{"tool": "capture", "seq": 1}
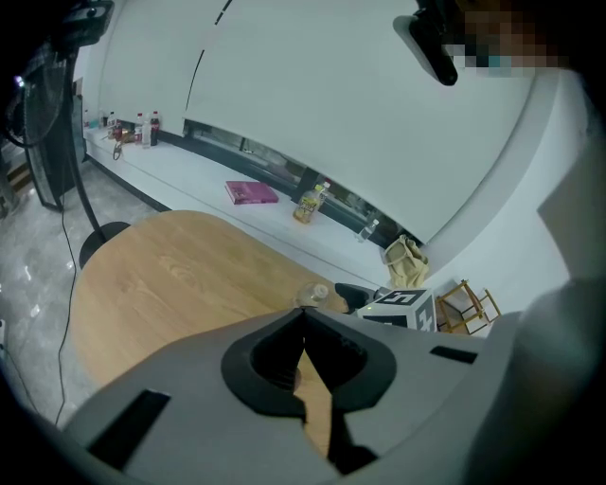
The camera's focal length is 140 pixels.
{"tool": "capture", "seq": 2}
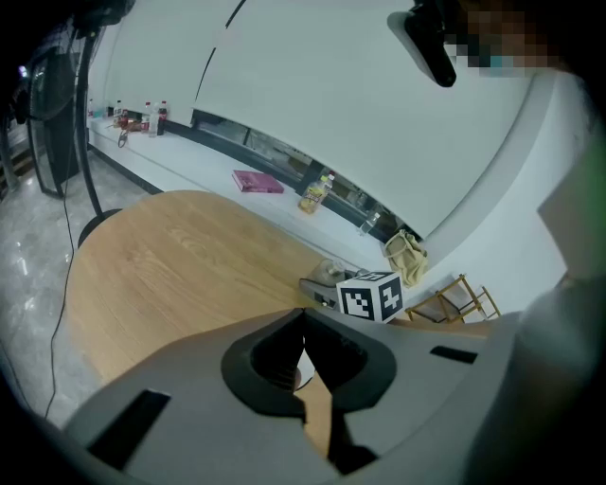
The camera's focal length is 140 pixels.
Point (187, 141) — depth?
70.9 centimetres
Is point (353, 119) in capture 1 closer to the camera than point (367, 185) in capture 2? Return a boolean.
True
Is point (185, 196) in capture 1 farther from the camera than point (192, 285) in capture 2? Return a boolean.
True
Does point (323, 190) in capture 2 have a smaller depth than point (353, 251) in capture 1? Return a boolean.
True
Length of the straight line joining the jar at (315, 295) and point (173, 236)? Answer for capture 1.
38.7 centimetres
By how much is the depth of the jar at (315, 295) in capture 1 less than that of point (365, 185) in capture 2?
43.4 centimetres
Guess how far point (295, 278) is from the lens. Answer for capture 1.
39.6 centimetres
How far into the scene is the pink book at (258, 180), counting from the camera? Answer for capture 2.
68.9 centimetres
